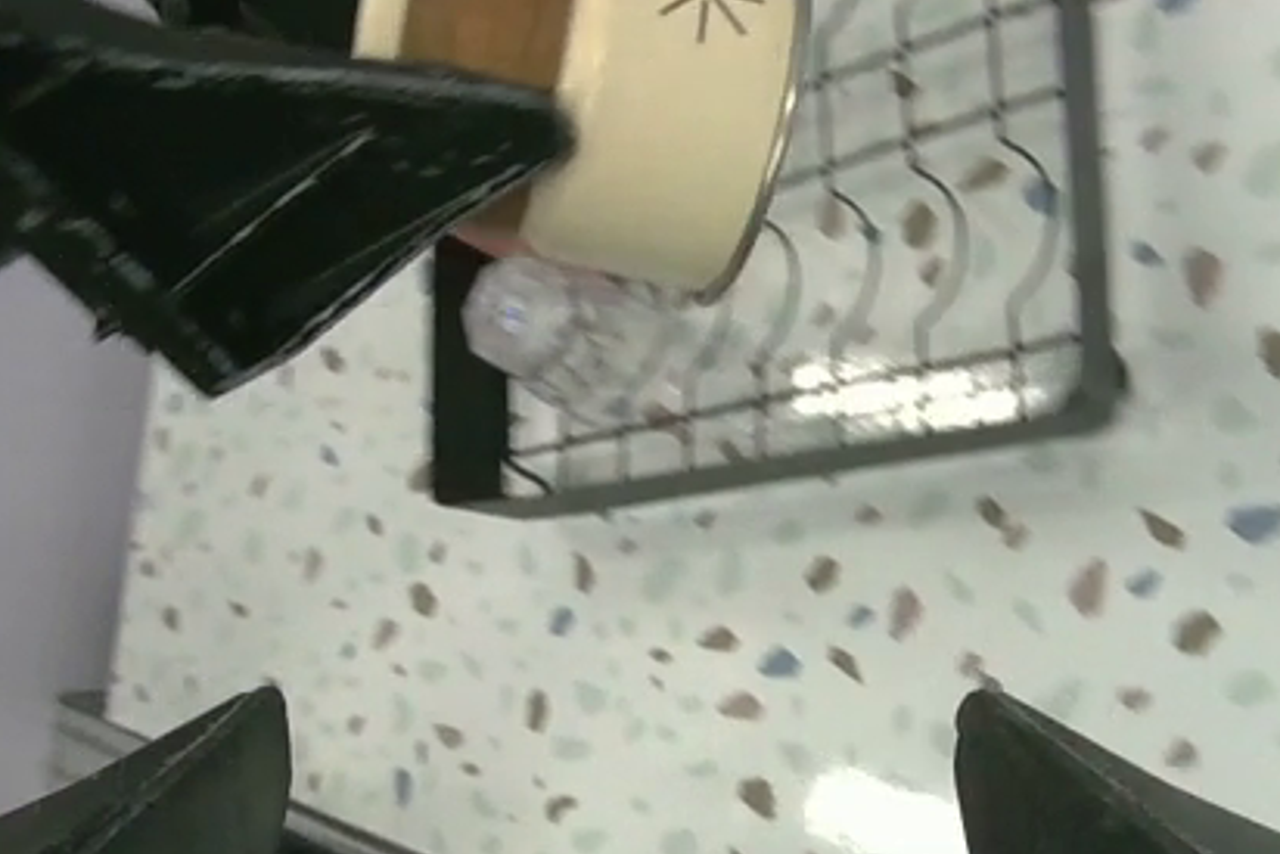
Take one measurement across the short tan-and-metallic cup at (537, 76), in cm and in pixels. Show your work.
Actual size: about 8.1 cm
Endpoints: (357, 38), (788, 130)
Size in the image = sqrt((788 - 357)^2 + (130 - 38)^2) = 441 px
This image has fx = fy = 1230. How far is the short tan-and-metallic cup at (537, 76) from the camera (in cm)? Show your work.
Distance = focal length * actual size / size in the image = 1230 * 8.1 / 441 = 22.6 cm
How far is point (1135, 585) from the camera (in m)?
0.429
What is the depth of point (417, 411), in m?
0.656
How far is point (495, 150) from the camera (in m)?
0.223
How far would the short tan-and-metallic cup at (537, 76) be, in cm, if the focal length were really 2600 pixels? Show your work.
Distance = focal length * actual size / size in the image = 2600 * 8.1 / 441 = 47.8 cm
